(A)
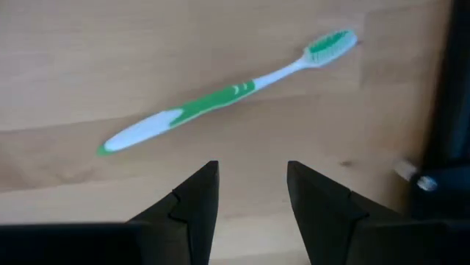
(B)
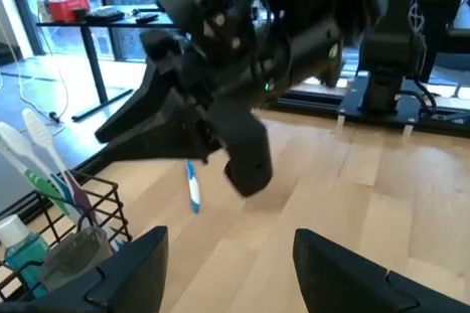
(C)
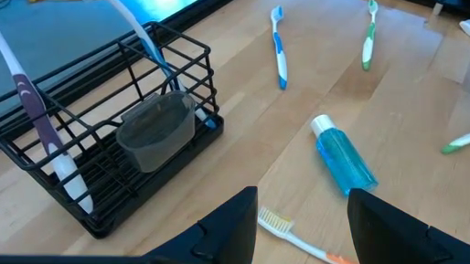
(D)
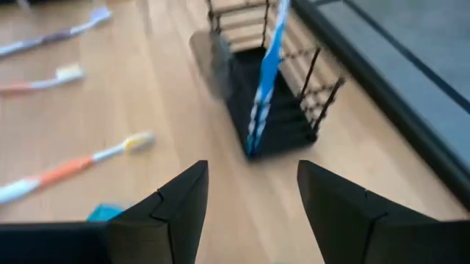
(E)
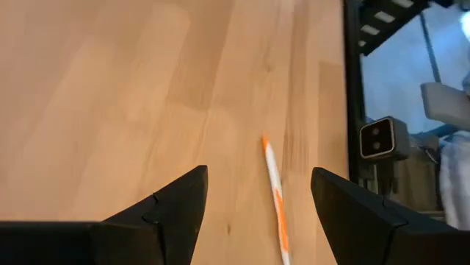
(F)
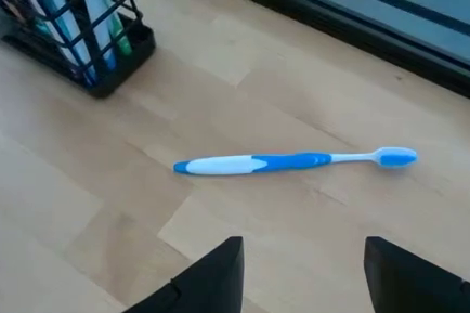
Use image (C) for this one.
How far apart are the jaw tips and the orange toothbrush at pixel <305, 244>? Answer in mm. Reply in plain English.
The gap between the jaw tips and the orange toothbrush at pixel <305, 244> is about 151mm.

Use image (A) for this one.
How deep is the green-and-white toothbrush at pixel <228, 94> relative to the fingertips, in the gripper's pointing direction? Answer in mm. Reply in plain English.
The forward distance from the fingertips along the approach axis to the green-and-white toothbrush at pixel <228, 94> is 61mm.

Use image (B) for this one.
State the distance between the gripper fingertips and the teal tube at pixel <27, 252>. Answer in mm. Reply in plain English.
The distance separating the teal tube at pixel <27, 252> from the fingertips is 235mm.

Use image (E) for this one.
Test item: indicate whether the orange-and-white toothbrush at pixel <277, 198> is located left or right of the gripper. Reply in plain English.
Relative to the end effector, the orange-and-white toothbrush at pixel <277, 198> falls on the right.

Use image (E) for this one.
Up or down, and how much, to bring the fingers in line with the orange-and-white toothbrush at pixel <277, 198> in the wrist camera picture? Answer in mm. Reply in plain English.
In the gripper frame, the vertical correction needed to align with the orange-and-white toothbrush at pixel <277, 198> is 92mm down.

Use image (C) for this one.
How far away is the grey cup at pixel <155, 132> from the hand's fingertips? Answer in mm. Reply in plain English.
The gap from the gripper tips to the grey cup at pixel <155, 132> is around 143mm.

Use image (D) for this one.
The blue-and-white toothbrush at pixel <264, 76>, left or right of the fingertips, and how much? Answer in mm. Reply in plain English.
Relative to the jaws, the side-to-side position of the blue-and-white toothbrush at pixel <264, 76> is 13mm to the right.

